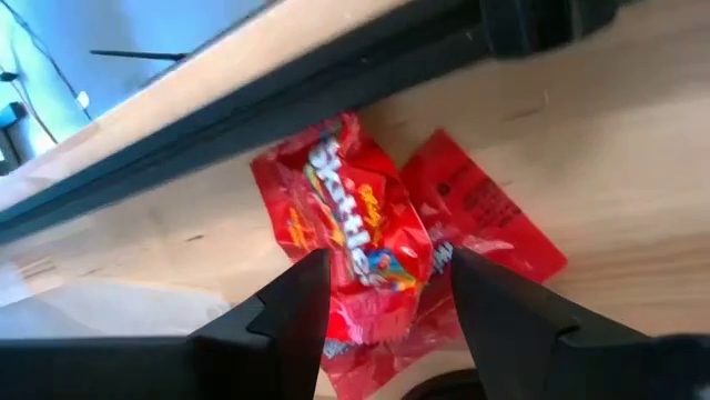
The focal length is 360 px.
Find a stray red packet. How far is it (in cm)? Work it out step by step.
Position in the image: (334, 193)
Endpoints: (301, 132), (400, 337)
Span in the image = √((400 - 301)² + (337 - 132)²) = 228 px
Real span ≈ 8.0 cm
Depth = focal length · real span / span in the image = 360 · 8.0 / 228 = 12.6 cm
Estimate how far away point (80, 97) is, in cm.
157.5
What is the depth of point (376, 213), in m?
0.116
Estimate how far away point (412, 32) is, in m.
0.107
